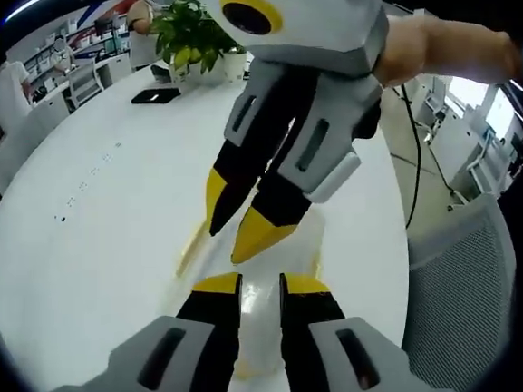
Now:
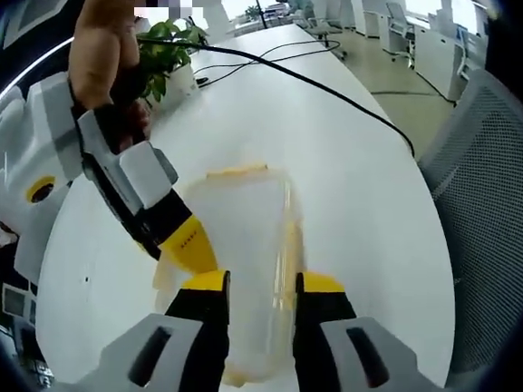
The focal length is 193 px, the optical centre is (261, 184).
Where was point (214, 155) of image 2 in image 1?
hidden
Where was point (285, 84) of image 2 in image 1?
hidden
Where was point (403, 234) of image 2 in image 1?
[380, 291]
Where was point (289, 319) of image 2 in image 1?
[273, 331]
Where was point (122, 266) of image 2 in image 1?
[110, 223]
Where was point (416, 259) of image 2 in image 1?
[382, 313]
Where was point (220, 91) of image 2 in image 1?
hidden
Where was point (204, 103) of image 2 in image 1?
hidden
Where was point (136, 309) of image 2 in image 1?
[113, 274]
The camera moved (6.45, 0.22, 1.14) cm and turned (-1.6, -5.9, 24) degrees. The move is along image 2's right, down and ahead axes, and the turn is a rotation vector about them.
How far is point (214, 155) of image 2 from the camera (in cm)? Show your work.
Match in image 1: hidden, so can't triangulate
Depth ≈ 32.5 cm
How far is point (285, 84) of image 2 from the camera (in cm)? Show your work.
Match in image 1: hidden, so can't triangulate
Depth ≈ 42.3 cm
